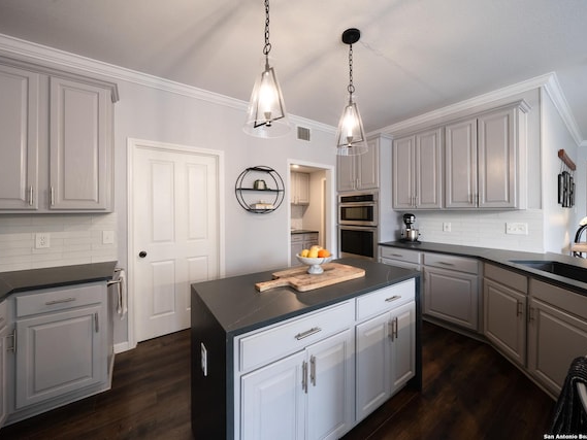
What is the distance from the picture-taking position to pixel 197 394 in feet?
4.51

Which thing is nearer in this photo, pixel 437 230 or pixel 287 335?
pixel 287 335

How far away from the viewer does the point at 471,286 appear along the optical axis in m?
2.48

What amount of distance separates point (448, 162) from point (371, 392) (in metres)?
2.59

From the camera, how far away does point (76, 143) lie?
6.45 feet

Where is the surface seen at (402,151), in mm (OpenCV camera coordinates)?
(1501, -929, 3393)

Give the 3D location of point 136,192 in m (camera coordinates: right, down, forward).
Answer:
(-1.56, -0.28, 2.59)

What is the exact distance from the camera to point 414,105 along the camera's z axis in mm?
3159

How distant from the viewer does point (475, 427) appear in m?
1.50

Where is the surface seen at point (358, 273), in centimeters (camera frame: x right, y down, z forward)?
(44, 36, 167)

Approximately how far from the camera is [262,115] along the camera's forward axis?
1.42 meters

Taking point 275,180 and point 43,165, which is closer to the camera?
point 43,165

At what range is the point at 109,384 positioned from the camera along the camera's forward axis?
1948mm

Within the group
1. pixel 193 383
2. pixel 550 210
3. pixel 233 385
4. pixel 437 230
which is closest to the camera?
pixel 233 385

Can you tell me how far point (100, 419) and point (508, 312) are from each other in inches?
123

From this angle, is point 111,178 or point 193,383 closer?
point 193,383

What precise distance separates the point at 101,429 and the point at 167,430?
0.41 meters

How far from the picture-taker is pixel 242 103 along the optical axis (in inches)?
122

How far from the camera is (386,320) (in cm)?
157

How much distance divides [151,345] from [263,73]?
2.67 m

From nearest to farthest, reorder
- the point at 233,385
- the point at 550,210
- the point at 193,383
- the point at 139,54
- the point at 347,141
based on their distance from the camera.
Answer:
the point at 233,385, the point at 193,383, the point at 347,141, the point at 139,54, the point at 550,210

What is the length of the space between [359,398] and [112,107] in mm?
2799

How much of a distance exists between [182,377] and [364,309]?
1624mm
